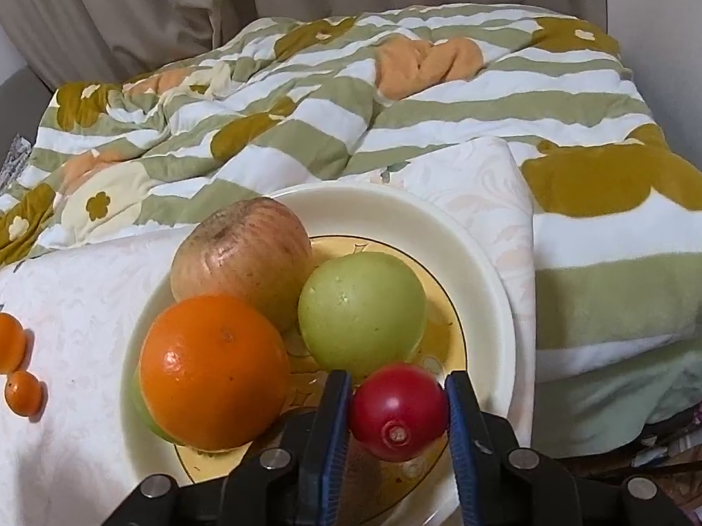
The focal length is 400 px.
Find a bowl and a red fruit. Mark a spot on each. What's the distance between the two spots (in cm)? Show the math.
Bowl: at (465, 286), depth: about 17.6 cm
Red fruit: at (397, 412), depth: about 10.0 cm
Gap across the image: about 4.5 cm
Depth gap = 17.6 - 10.0 = 7.6 cm
Total distance = sqrt(gap across the image^2 + depth gap^2) = sqrt(4.5^2 + 7.6^2) = 8.8 cm
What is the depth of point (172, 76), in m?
0.873
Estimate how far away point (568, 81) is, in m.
0.578
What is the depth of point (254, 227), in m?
0.161
